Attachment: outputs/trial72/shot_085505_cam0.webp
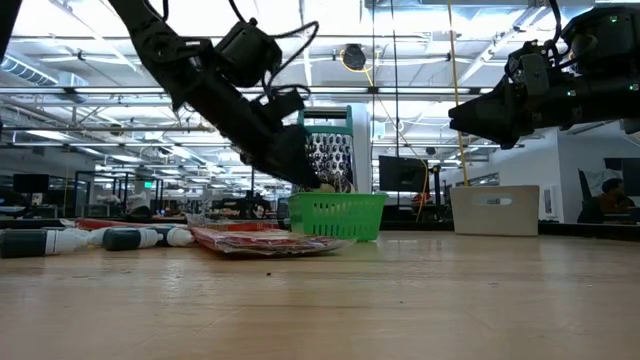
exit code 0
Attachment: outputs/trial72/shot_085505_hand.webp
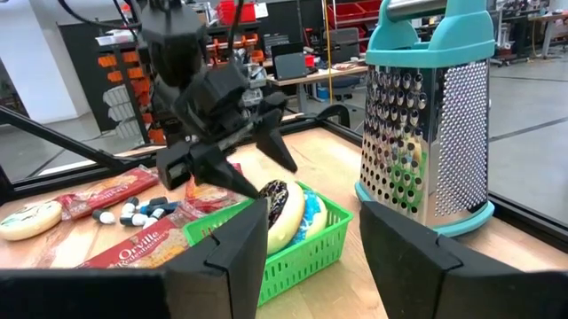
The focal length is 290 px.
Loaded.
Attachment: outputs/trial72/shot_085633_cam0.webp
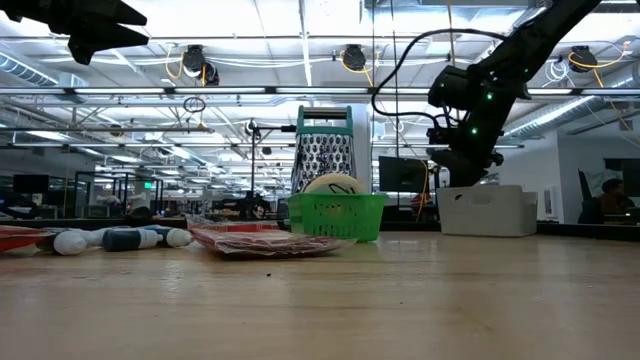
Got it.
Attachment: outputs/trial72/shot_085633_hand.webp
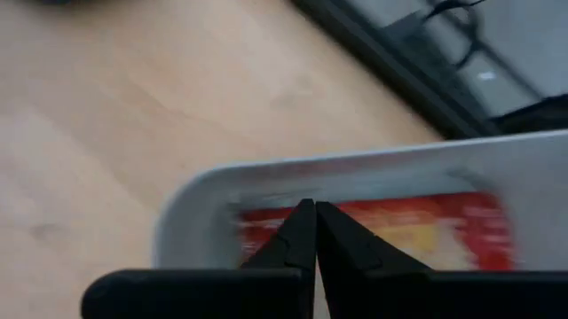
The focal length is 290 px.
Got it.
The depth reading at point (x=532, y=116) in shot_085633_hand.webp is 0.196 meters.
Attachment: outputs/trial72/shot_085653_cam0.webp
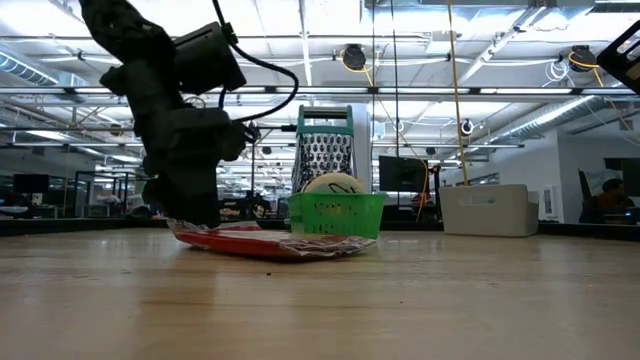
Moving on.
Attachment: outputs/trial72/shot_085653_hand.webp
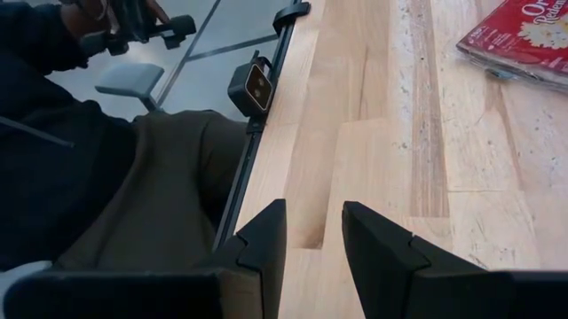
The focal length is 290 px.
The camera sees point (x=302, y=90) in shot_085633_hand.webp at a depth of 0.187 meters.
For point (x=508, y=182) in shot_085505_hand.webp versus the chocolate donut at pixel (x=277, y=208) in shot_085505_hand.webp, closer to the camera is the chocolate donut at pixel (x=277, y=208) in shot_085505_hand.webp.
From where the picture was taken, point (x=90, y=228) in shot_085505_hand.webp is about 0.446 meters away.
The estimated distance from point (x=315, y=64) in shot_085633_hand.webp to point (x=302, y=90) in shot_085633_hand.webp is 0.022 meters.
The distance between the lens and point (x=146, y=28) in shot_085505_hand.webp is 0.283 meters.
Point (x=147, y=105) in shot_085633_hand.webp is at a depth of 0.168 meters.
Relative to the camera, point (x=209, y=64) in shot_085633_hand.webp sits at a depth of 0.179 meters.
